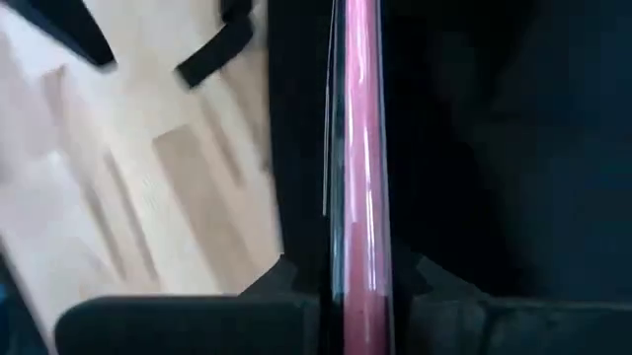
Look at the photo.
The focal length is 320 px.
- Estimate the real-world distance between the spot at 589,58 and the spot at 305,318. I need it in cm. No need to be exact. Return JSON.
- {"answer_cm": 33}
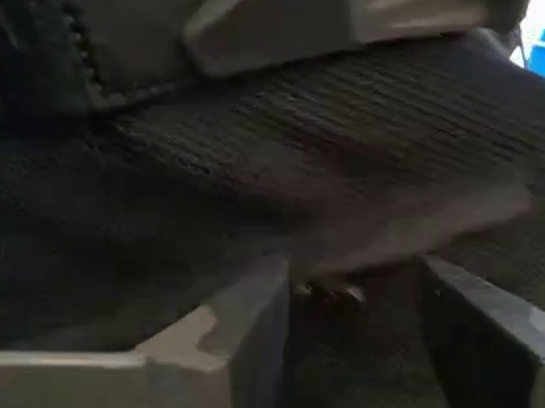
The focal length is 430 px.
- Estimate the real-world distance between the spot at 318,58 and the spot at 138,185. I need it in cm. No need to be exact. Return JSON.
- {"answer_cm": 5}
